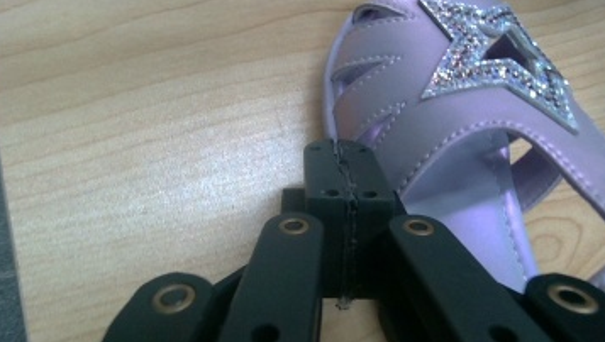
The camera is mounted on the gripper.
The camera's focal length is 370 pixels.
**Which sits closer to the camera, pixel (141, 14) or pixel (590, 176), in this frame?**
pixel (590, 176)

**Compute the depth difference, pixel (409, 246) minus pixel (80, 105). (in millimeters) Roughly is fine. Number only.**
-39

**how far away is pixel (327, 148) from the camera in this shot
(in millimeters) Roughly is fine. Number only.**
100

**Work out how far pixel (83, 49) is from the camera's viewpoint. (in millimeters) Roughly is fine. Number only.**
114

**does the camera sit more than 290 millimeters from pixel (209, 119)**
No.

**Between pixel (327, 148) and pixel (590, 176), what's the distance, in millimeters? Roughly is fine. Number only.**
59

